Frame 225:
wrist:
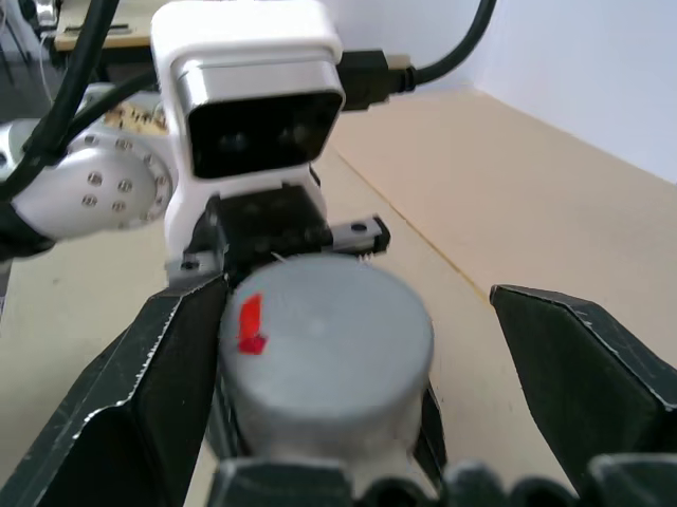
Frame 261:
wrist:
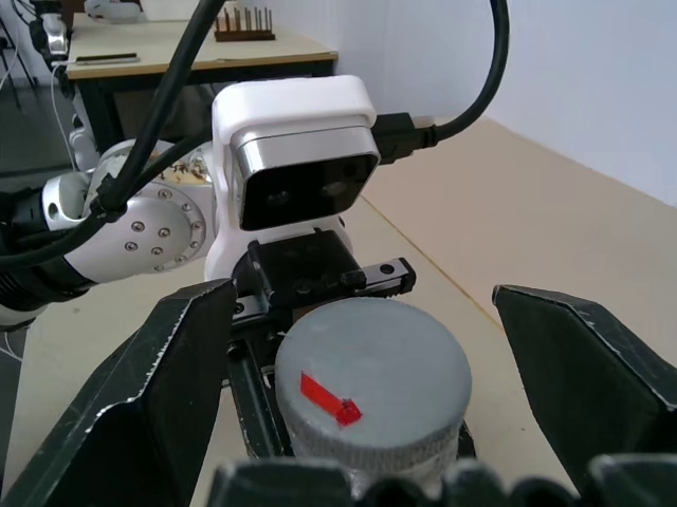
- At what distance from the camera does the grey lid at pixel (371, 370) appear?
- about 99 millimeters
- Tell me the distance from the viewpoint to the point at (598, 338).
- about 68 millimeters
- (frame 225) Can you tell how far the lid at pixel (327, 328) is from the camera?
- about 91 millimeters
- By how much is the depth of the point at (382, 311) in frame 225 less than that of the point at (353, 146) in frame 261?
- 25 millimeters
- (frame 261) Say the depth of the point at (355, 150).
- about 120 millimeters
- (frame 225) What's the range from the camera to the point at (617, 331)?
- about 68 millimeters
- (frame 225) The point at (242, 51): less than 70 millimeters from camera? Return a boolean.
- false
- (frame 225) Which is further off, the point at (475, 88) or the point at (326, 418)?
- the point at (475, 88)
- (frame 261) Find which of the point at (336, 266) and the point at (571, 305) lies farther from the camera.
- the point at (336, 266)
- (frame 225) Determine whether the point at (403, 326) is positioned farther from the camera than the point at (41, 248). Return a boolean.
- false
